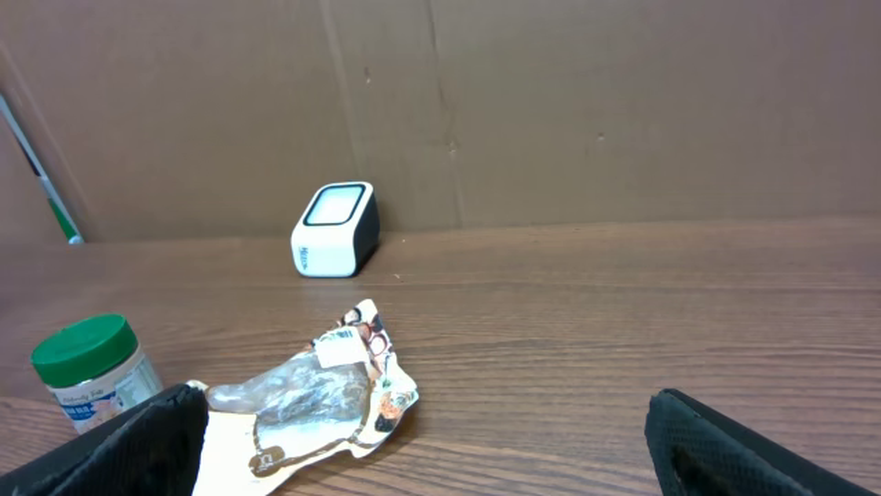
The along-axis distance from the fingertips to the jar works out to 199mm.
The side-to-side move that centers the gripper on the jar is 267mm left.
